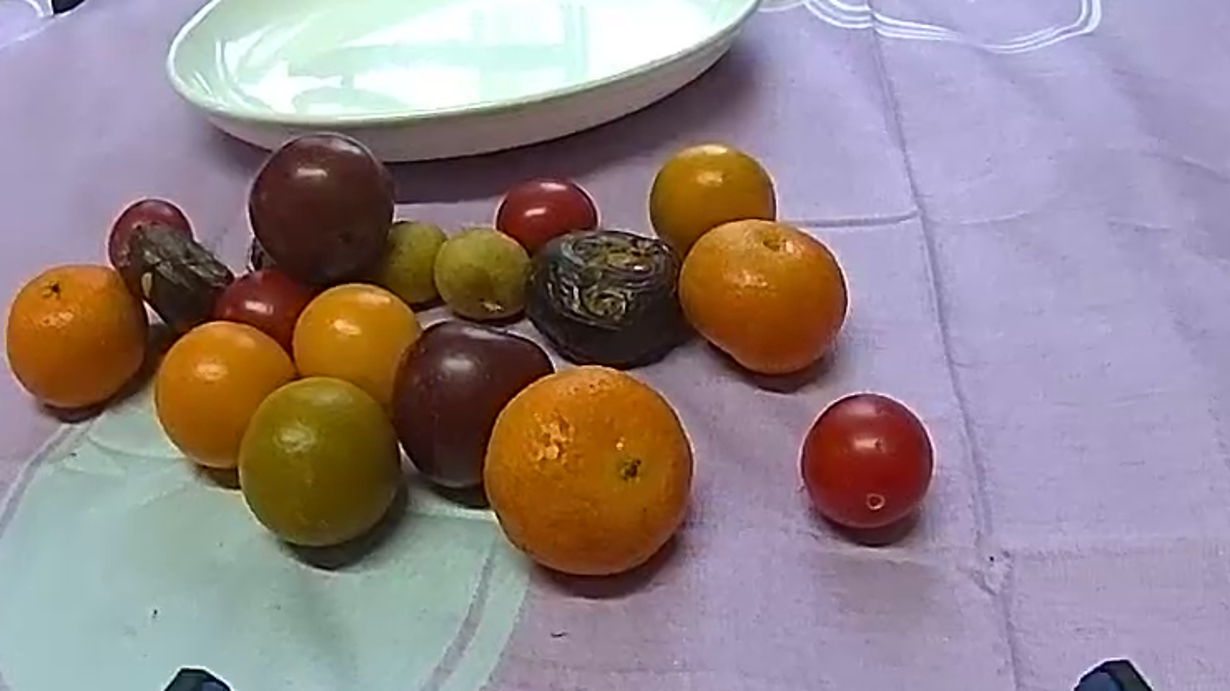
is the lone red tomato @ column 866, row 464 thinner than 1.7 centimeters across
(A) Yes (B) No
(B) No
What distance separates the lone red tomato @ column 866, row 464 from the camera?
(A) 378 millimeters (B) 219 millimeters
(B) 219 millimeters
